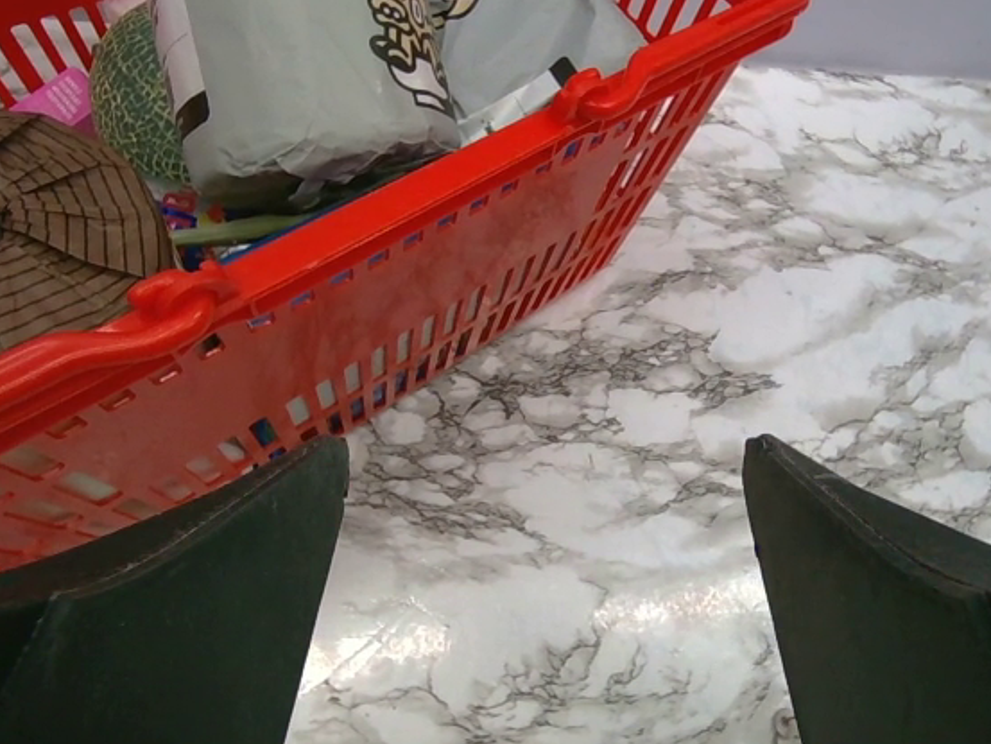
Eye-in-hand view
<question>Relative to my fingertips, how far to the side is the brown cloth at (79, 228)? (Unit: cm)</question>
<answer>left: 14.4 centimeters</answer>
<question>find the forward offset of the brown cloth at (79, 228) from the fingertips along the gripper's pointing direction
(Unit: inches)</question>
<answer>about 3.4 inches</answer>
